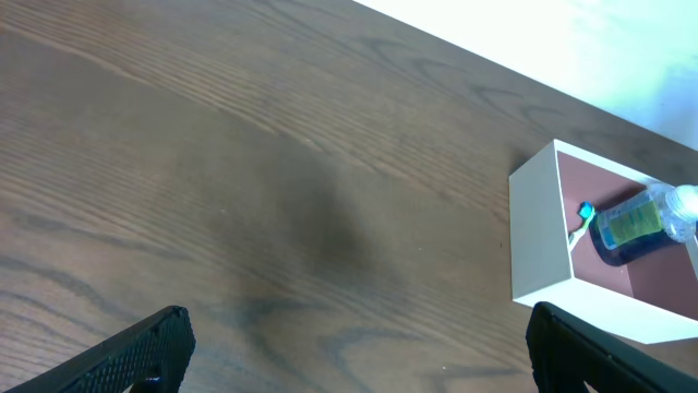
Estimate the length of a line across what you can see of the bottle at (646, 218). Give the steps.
True span ≈ 6.9 cm
Edge pixels: (638, 195), (657, 248)
Span in the image = sqrt((657 - 638)^2 + (248 - 195)^2) = 56 px
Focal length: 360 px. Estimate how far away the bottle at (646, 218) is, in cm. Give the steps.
Distance = focal length * true span / span in the image = 360 * 6.9 / 56 = 44.4 cm
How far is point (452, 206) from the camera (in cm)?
46.2
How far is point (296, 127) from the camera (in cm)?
45.4
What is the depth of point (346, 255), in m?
0.39
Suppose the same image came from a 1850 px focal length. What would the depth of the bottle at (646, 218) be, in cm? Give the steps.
Distance = focal length * true span / span in the image = 1850 * 6.9 / 56 = 227.9 cm
